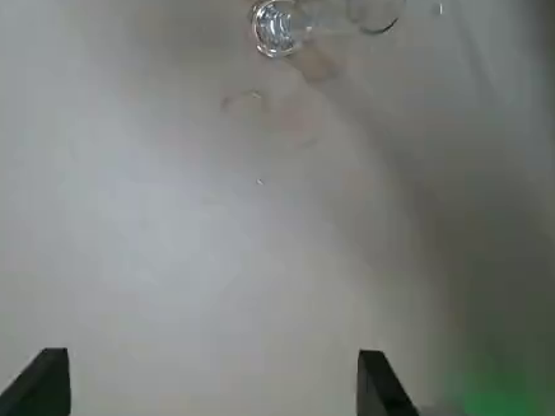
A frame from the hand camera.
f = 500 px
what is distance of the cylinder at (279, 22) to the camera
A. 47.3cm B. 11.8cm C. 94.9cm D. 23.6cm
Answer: A
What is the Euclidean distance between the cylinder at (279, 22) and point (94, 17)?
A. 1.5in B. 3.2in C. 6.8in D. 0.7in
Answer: C
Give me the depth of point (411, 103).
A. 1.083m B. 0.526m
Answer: B
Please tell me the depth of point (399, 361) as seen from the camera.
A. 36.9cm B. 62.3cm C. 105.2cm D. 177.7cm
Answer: B
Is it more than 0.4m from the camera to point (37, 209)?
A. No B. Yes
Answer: B
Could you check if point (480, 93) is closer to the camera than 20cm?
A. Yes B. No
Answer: B
